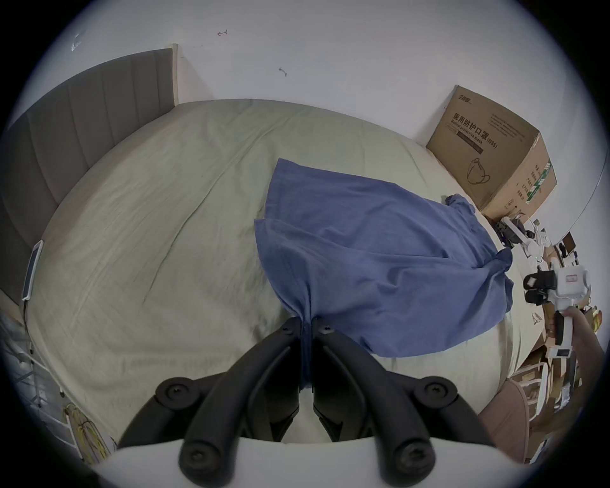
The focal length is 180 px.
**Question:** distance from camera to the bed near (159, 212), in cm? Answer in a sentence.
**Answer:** The bed near (159, 212) sits about 21.9cm away.

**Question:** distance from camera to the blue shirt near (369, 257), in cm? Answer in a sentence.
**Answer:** The blue shirt near (369, 257) sits about 23.1cm away.

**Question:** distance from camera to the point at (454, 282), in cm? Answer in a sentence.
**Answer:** The point at (454, 282) sits about 22.6cm away.

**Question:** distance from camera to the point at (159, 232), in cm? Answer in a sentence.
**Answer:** The point at (159, 232) sits about 20.0cm away.

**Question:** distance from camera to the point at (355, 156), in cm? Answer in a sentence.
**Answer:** The point at (355, 156) sits about 43.4cm away.

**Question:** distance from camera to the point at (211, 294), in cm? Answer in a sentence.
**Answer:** The point at (211, 294) sits about 17.5cm away.

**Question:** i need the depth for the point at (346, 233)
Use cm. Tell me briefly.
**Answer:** 25.1cm from the camera.

